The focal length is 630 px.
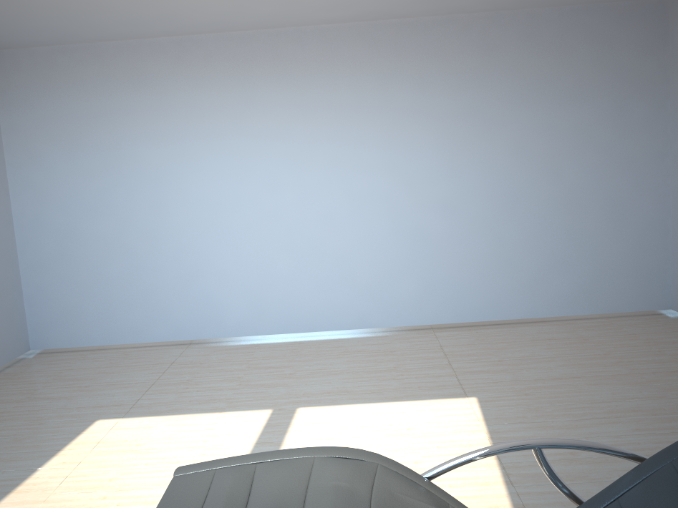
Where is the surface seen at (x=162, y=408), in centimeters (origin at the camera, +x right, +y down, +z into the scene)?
(-126, 110, 453)

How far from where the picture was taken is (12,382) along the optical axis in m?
5.40

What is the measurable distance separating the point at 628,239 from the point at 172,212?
4370 mm

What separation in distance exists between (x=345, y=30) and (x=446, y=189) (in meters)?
1.75

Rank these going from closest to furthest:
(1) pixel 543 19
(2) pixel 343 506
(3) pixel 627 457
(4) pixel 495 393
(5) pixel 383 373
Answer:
(2) pixel 343 506, (3) pixel 627 457, (4) pixel 495 393, (5) pixel 383 373, (1) pixel 543 19

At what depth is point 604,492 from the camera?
201 cm

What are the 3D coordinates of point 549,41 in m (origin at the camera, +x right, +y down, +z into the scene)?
(1.94, -1.96, 5.84)

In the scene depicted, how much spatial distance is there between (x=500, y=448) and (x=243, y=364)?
3655 millimetres

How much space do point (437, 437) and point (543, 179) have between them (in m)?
3.19

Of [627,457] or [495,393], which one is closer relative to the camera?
[627,457]

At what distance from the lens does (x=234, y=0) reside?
4846mm

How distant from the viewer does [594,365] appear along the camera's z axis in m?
4.78

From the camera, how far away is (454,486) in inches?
124

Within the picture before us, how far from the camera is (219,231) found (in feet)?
20.1

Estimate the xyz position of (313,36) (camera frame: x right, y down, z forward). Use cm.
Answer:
(-24, -201, 587)

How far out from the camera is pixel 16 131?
603 centimetres

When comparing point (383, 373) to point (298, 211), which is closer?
point (383, 373)

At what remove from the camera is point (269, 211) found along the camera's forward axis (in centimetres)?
609

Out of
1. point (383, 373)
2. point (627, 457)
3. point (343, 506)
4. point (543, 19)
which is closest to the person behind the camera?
point (343, 506)

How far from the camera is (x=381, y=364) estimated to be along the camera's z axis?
17.0 feet

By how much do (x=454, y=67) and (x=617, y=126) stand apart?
162 cm

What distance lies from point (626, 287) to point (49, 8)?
5.55 meters

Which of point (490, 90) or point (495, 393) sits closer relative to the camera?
point (495, 393)
